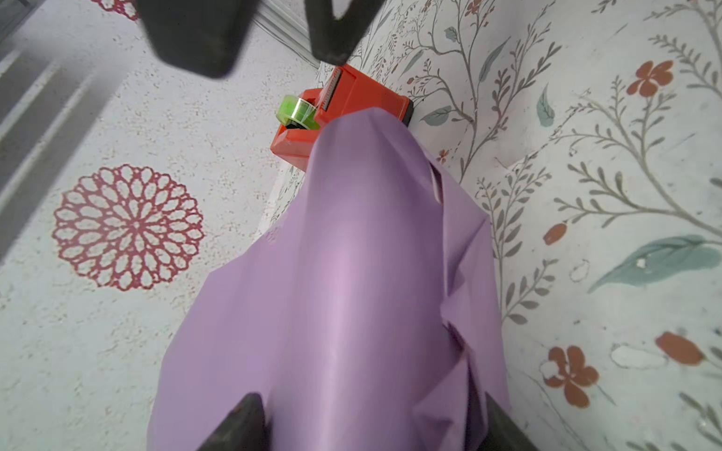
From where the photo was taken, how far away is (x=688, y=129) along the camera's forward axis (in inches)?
3.80

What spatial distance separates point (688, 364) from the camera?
0.258 ft

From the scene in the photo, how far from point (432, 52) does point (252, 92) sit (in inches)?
16.59

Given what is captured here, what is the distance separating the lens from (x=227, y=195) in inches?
20.53

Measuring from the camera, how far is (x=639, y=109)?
110 millimetres

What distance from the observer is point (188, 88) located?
52.7cm

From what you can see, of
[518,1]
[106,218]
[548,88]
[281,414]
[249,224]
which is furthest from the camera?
[249,224]

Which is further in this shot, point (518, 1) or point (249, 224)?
point (249, 224)

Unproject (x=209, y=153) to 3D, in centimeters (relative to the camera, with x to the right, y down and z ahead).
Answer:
(-24.4, -10.9, 52.2)

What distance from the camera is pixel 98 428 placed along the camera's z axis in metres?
0.373

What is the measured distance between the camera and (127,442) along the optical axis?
0.384 meters

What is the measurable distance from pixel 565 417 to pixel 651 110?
103mm

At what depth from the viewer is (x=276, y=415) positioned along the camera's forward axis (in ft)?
0.241

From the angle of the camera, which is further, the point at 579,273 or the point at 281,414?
the point at 579,273

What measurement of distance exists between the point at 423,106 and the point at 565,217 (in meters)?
0.154

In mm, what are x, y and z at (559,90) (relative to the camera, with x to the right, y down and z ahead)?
(92, -59, 143)

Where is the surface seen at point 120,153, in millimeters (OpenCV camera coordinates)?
(-336, -94, 459)

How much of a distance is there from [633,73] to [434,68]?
6.15 inches

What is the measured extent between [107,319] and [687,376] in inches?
20.51

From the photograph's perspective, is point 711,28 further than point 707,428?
Yes

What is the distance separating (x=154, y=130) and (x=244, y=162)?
131mm

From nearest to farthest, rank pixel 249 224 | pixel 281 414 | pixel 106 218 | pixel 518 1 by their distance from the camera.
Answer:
1. pixel 281 414
2. pixel 518 1
3. pixel 106 218
4. pixel 249 224

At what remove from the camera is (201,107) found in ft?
1.743
